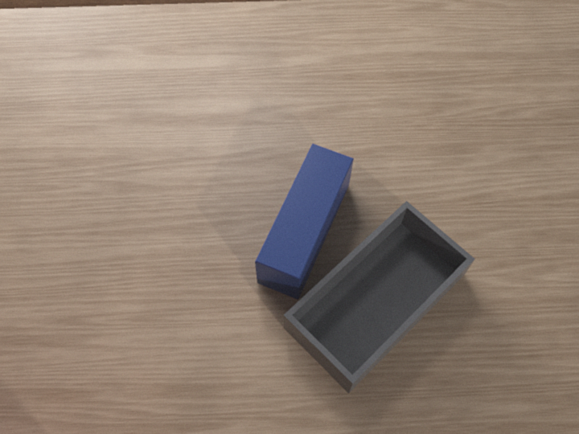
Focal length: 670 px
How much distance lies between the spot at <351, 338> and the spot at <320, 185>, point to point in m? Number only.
0.124
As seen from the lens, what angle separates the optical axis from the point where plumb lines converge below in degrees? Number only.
26
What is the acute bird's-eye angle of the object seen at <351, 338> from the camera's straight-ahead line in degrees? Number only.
45
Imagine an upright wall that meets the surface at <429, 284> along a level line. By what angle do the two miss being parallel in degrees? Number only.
90
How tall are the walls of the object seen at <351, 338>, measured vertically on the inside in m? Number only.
0.030
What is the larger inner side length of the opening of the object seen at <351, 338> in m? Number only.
0.130
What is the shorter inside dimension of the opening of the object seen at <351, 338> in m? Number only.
0.063
